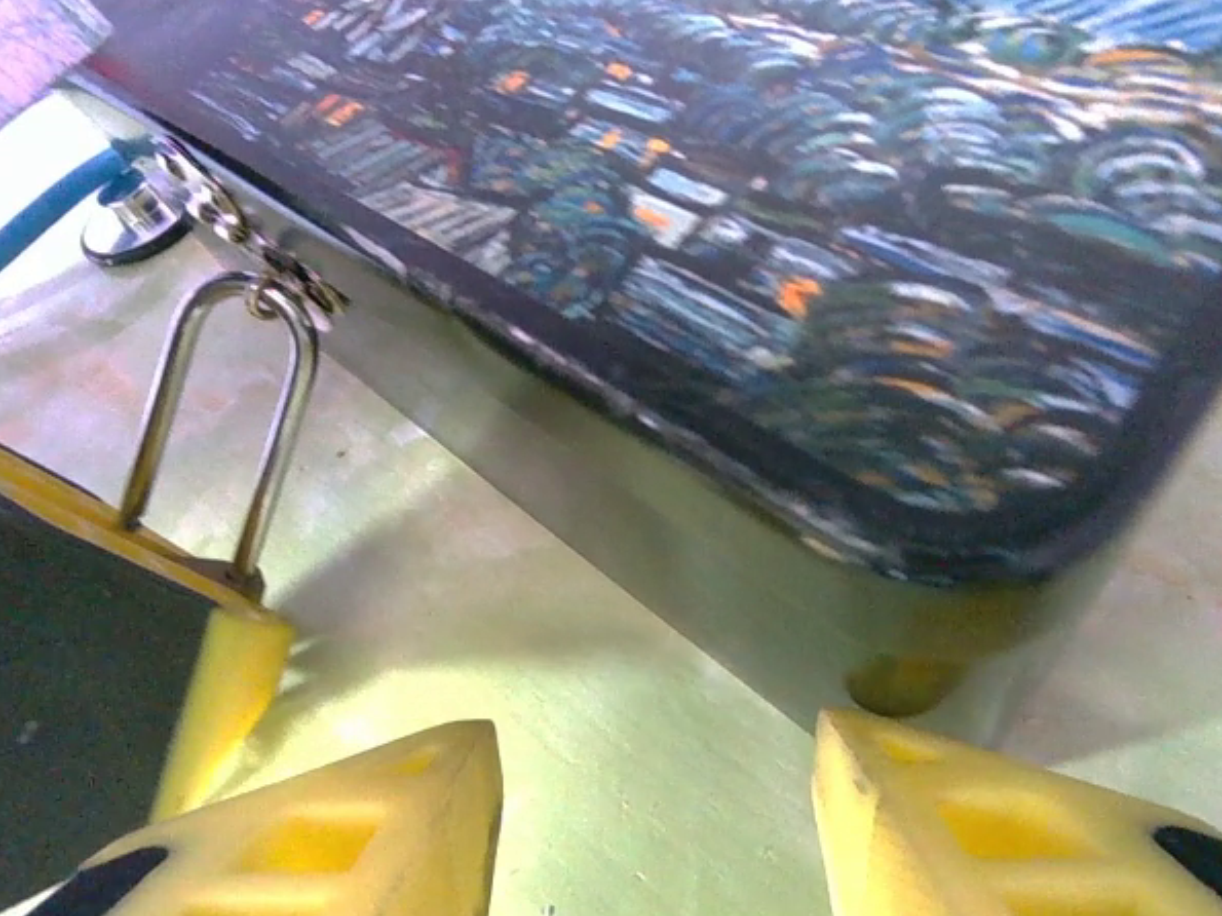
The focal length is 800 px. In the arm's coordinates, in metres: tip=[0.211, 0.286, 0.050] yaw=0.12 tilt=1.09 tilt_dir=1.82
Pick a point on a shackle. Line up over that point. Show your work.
Shackle: pixel (214, 420)
Spot straight below the gripper: (721, 820)
Gap right in the picture ~ -0.124 m
Gap up in the picture ~ 0.103 m
Picture right, in the arm's axes = (cos(yaw), sin(yaw)) = (cos(0.12), sin(0.12)) = (0.993, 0.120)
Picture up, in the arm's axes = (-sin(yaw), cos(yaw)) = (-0.120, 0.993)
Move = gap right * picture right + gap up * picture up = -0.124 * (0.993, 0.120) + 0.103 * (-0.120, 0.993) = (-0.135, 0.087) m
New position = tip + move = (0.211, 0.286) + (-0.135, 0.087) = (0.076, 0.373) m
Length of the move = sqrt((-0.135)**2 + 0.087**2) = 0.161 m
Lined up already (within 0.02 m)? 0.161 >= 0.02, so no
